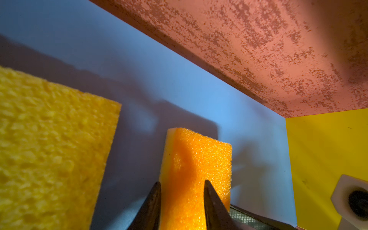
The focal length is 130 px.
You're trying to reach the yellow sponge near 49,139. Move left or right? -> left
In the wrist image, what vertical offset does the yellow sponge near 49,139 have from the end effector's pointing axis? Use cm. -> up by 5.0
